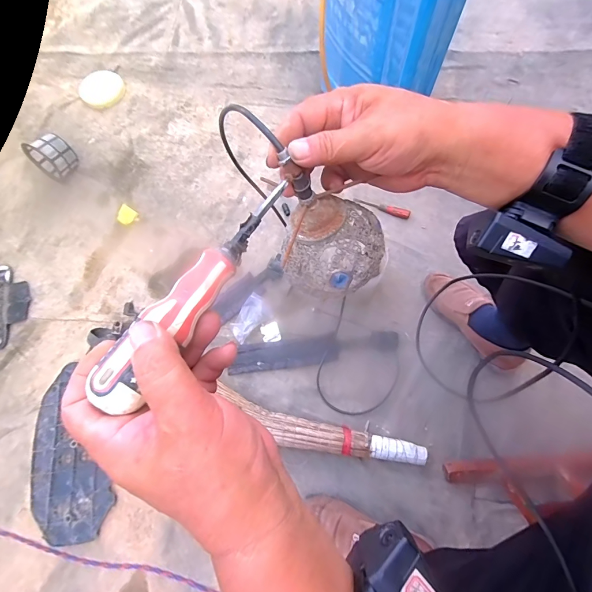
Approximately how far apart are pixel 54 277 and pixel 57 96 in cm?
61.0

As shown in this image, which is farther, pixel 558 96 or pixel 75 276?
pixel 558 96

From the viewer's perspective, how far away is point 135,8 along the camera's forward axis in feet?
3.714

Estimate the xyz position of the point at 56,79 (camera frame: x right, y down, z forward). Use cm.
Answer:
(-74.7, -67.5, 104.3)

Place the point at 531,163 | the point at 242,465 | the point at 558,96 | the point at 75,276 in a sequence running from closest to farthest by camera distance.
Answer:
the point at 242,465 → the point at 531,163 → the point at 75,276 → the point at 558,96

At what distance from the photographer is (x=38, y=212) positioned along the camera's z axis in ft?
2.926

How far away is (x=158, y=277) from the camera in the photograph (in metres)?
0.827

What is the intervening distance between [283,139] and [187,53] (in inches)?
43.04

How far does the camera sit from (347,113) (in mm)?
250

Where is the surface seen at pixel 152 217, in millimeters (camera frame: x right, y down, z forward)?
(-372, -204, 866)

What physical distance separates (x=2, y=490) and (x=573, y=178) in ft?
3.354

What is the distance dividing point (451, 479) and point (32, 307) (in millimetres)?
999

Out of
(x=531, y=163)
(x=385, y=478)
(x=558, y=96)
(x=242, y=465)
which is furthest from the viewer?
(x=558, y=96)

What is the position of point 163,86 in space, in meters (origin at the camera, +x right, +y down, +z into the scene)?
(-0.406, -0.641, 1.023)

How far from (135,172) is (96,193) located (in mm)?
116

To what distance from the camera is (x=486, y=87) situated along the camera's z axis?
95.2 centimetres

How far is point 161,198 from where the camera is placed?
35.14 inches

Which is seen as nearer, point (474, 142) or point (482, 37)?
point (474, 142)

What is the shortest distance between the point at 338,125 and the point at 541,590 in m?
0.419

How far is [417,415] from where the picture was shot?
69.5cm

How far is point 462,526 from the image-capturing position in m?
0.621

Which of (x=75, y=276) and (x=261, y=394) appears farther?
(x=75, y=276)

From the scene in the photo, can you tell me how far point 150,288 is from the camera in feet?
2.690
